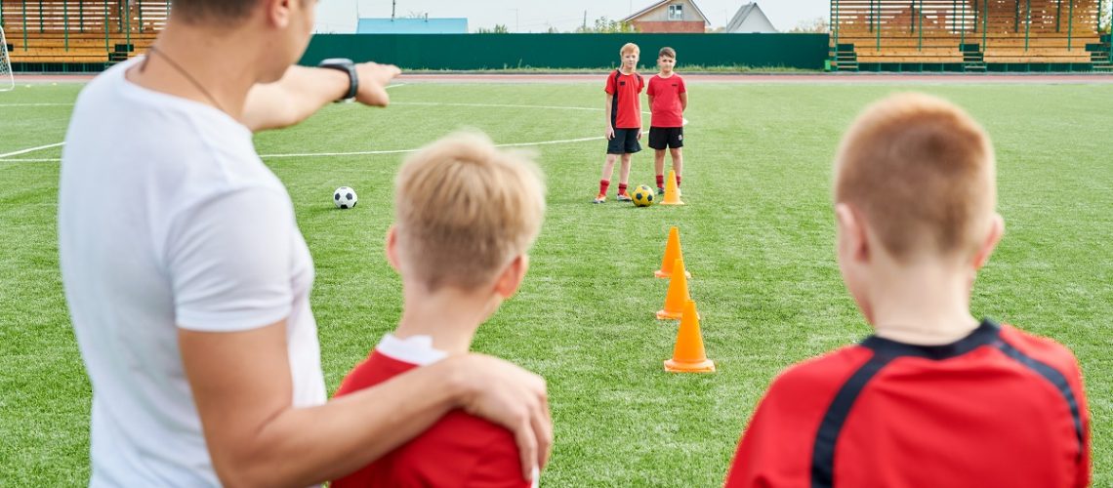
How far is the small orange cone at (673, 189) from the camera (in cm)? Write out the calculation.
Edge pixels: (670, 169), (680, 205)
Actual size ≈ 39.1 cm
Size in pixels = √((680 - 670)² + (205 - 169)²) = 37 px
Focal length ≈ 1130 px
Distance from the camera = focal length · actual size / size in pixels = 1130 · 39.1 / 37 = 1194.1 cm
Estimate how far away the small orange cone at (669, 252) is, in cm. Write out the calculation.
Edge pixels: (678, 227), (659, 278)
Actual size ≈ 39.2 cm
Size in pixels = √((678 - 659)² + (278 - 227)²) = 54 px
Distance from the camera = focal length · actual size / size in pixels = 1130 · 39.2 / 54 = 820.3 cm
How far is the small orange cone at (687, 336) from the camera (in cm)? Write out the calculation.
Edge pixels: (688, 299), (712, 372)
Actual size ≈ 40.5 cm
Size in pixels = √((712 - 688)² + (372 - 299)²) = 77 px
Distance from the camera = focal length · actual size / size in pixels = 1130 · 40.5 / 77 = 594.4 cm
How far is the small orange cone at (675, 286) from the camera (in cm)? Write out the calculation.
Edge pixels: (682, 258), (660, 319)
Actual size ≈ 40.9 cm
Size in pixels = √((682 - 660)² + (319 - 258)²) = 65 px
Distance from the camera = focal length · actual size / size in pixels = 1130 · 40.9 / 65 = 711.0 cm
